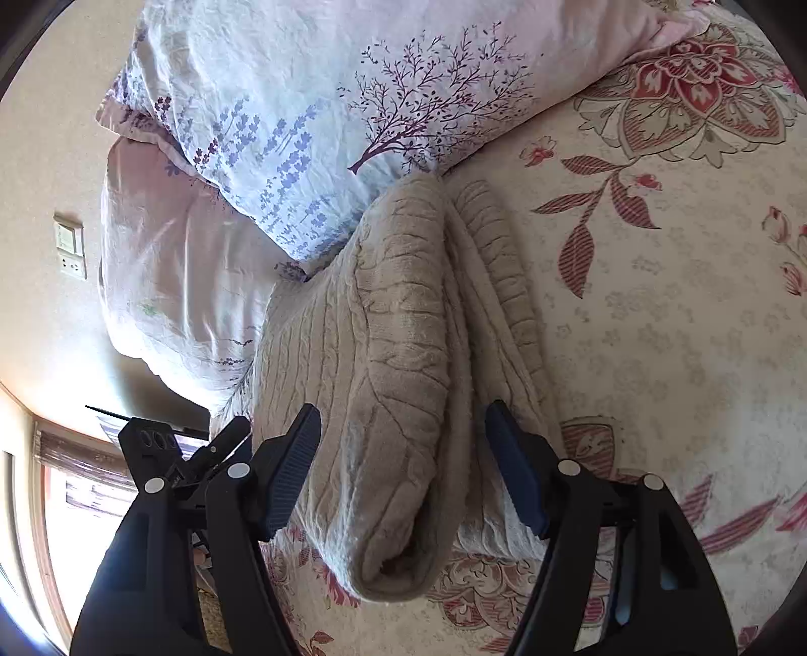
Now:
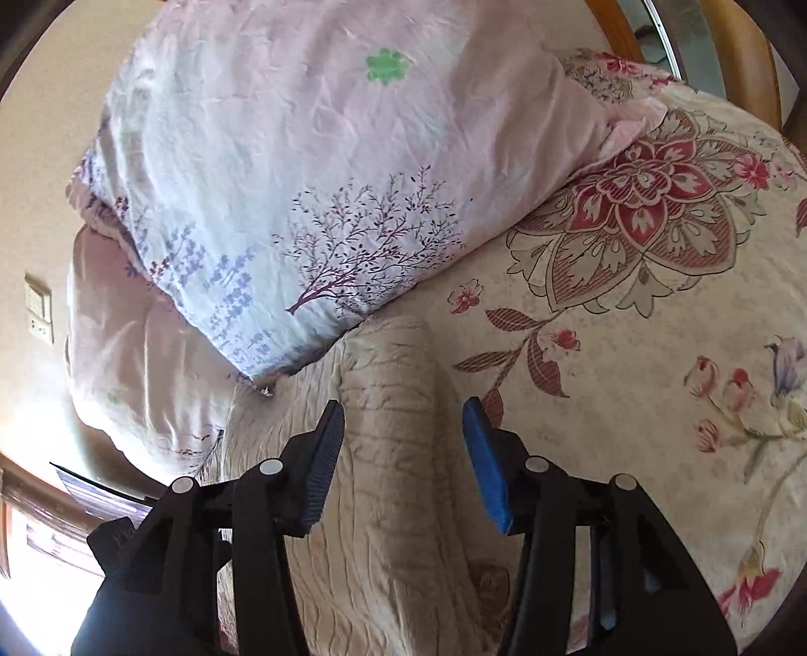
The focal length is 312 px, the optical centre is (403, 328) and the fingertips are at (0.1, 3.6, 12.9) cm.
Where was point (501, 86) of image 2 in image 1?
out of view
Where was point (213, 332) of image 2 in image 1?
[262, 212]
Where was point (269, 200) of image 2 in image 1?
[336, 56]
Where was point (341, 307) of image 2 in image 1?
[409, 162]
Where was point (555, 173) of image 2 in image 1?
[615, 48]
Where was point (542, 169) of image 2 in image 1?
[604, 42]
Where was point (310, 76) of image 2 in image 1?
out of view
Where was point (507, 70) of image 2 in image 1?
out of view
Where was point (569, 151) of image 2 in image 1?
[627, 32]
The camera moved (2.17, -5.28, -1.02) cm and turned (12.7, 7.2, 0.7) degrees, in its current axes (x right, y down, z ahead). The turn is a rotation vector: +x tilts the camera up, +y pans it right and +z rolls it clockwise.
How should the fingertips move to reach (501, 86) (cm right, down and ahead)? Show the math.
Match in image 1: out of view, so can't triangulate
Depth ≈ 12.7 cm
Right of the camera ≈ 5.4 cm
Down from the camera ≈ -13.3 cm
From the fingertips = (right, down, depth) − fingertips = (5.4, -13.3, 12.7) − (0.1, 3.6, 12.9) = (5.3, -16.9, -0.2) cm
Between the fingers? no
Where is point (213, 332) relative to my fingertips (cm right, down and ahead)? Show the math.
Match in image 1: (262, 212)
Lens distortion: too large to triangulate
Depth ≈ 26.2 cm
Right of the camera ≈ -18.4 cm
Down from the camera ≈ 0.4 cm
From the fingertips = (right, down, depth) − fingertips = (-18.4, 0.4, 26.2) − (0.1, 3.6, 12.9) = (-18.5, -3.2, 13.3) cm
Between the fingers? no
